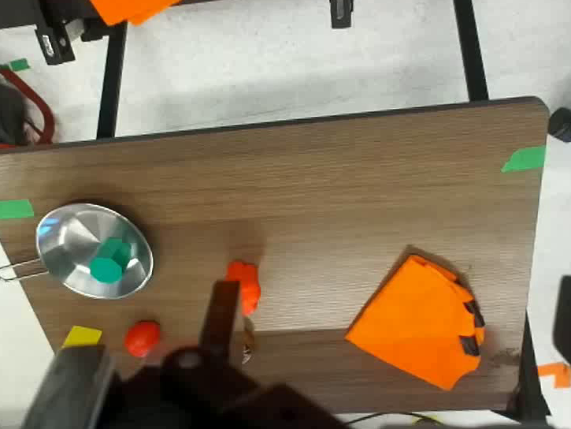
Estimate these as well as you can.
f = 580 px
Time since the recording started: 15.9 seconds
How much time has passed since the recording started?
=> 15.9 seconds
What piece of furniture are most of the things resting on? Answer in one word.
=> Table
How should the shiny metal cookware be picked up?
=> By its handle, keeping it level
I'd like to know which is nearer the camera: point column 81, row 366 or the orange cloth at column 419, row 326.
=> point column 81, row 366
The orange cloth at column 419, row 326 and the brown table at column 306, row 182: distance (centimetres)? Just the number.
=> 24.4
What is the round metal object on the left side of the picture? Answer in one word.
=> Pan
